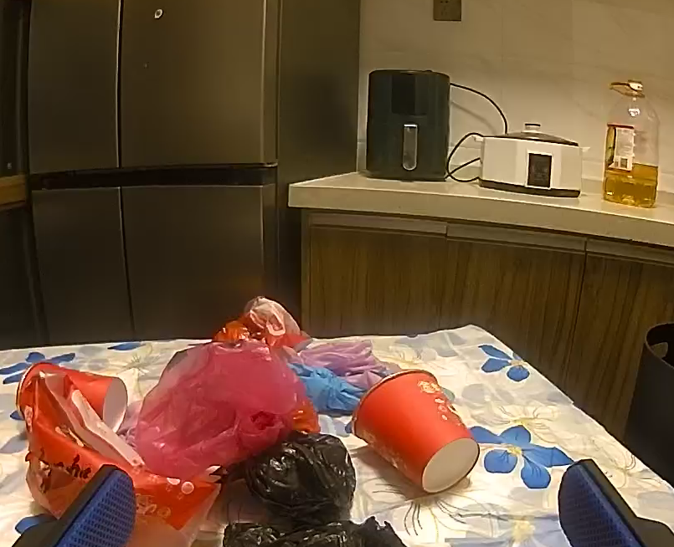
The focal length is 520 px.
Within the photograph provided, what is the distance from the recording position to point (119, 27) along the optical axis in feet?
3.30

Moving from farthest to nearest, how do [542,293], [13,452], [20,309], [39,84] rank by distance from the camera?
[20,309] > [39,84] > [542,293] > [13,452]

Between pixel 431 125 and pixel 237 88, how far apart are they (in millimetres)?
573

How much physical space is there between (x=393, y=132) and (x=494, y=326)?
1.867 feet

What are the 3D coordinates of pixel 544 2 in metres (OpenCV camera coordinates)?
(0.624, -0.850, 1.343)

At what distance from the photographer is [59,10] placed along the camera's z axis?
41.19 inches

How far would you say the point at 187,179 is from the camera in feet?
3.44

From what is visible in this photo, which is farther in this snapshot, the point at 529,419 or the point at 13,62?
the point at 13,62

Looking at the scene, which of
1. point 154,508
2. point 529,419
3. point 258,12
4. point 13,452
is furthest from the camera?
point 258,12

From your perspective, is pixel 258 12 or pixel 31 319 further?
pixel 31 319

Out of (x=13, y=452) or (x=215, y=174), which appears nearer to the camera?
(x=13, y=452)

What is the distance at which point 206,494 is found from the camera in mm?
272

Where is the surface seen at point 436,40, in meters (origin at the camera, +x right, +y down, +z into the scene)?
(0.302, -0.728, 1.472)

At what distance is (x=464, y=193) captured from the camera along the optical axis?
1.06 metres

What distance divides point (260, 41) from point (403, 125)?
0.49 meters

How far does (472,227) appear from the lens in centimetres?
103.9

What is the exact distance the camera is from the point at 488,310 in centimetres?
106.5

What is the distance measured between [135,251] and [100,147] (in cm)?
26.1

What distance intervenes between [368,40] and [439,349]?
120.3 centimetres

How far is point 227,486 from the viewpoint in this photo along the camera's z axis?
13.92 inches

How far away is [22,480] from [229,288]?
30.15 inches

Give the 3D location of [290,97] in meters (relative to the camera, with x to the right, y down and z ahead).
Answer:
(-0.100, -0.385, 1.081)

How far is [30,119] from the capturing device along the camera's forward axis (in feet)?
3.78
